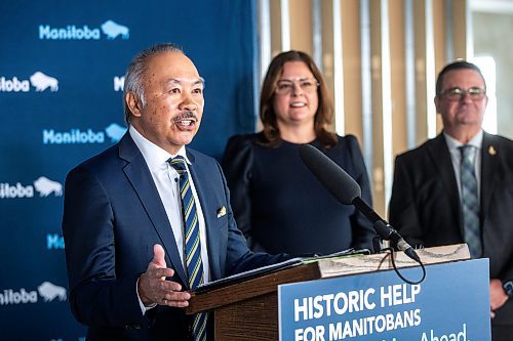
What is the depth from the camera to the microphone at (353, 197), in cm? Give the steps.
Opposite edges: (301, 145), (418, 261)
Actual size across the view ≈ 40.1 cm
Size in the image = √((418 - 301)² + (261 - 145)²) = 165 px
Focal length ≈ 1500 px
Depth = focal length · actual size / size in the image = 1500 · 40.1 / 165 = 364.5 cm
